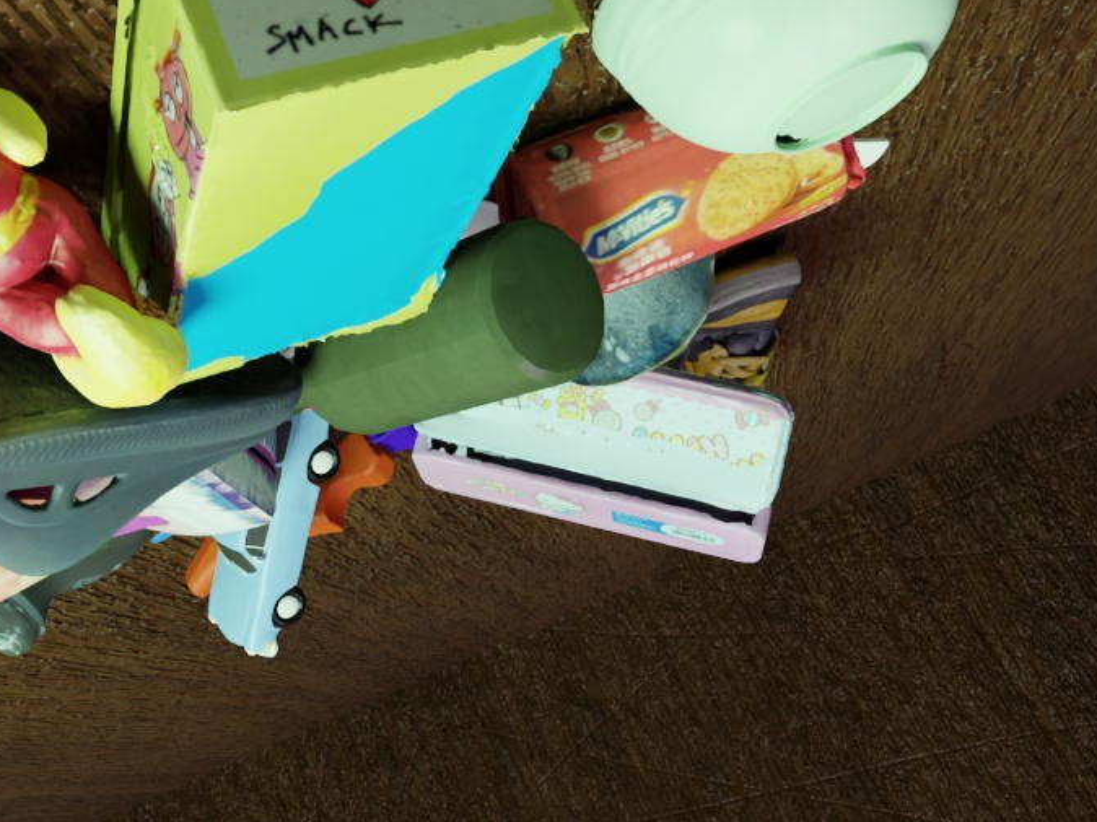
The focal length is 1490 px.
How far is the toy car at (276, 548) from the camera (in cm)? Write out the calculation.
Edge pixels: (304, 411), (250, 655)
Physical size ≈ 14.0 cm
Size in pixels = √((304 − 250)² + (655 − 411)²) = 250 px
Depth = focal length × physical size ÷ size in pixels = 1490 × 14.0 ÷ 250 = 83.4 cm
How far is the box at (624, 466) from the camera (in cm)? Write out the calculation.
Edge pixels: (416, 428), (770, 512)
Physical size ≈ 21.1 cm
Size in pixels = √((770 − 416)² + (512 − 428)²) = 364 px
Depth = focal length × physical size ÷ size in pixels = 1490 × 21.1 ÷ 364 = 86.4 cm
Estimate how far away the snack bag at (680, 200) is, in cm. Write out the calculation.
Edge pixels: (496, 198), (866, 144)
Physical size ≈ 17.2 cm
Size in pixels = √((866 − 496)² + (198 − 144)²) = 374 px
Depth = focal length × physical size ÷ size in pixels = 1490 × 17.2 ÷ 374 = 68.5 cm
